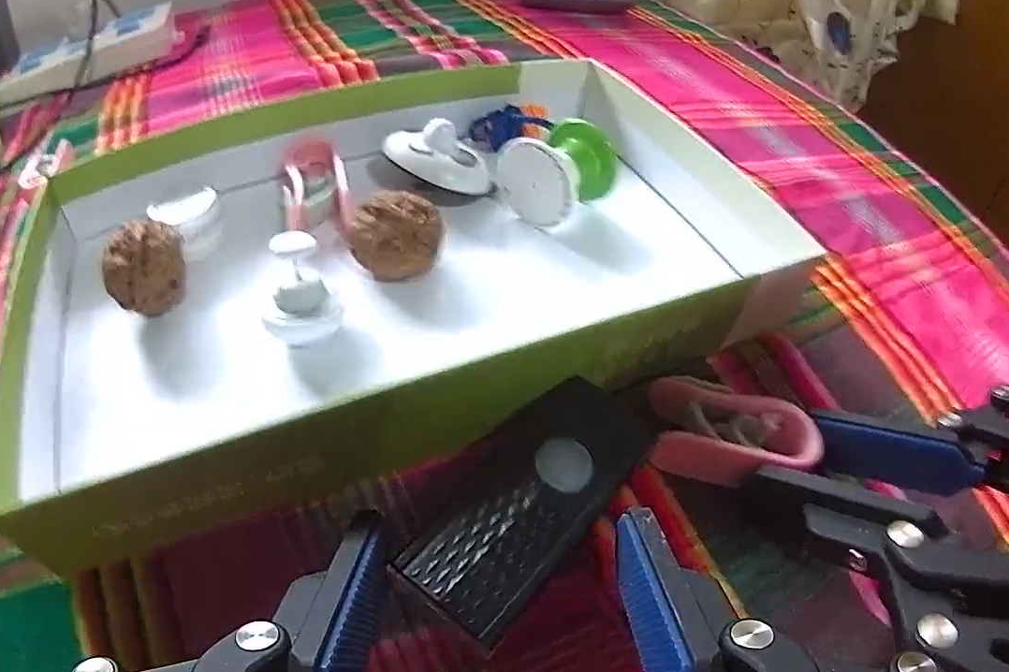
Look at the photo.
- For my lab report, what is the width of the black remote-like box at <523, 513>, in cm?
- 2.8 cm
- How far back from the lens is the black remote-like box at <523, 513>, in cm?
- 11.9 cm
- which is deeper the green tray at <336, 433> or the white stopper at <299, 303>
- The white stopper
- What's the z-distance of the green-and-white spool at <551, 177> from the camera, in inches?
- 7.3 in
